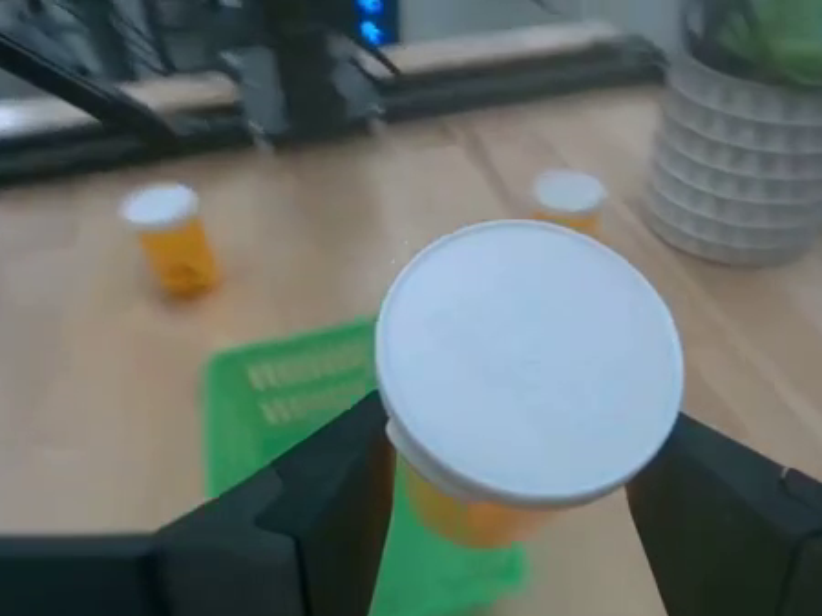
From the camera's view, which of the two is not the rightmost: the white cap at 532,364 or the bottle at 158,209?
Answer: the bottle
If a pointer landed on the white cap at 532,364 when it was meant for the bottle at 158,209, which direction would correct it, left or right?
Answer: left
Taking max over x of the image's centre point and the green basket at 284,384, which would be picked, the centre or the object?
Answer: the centre
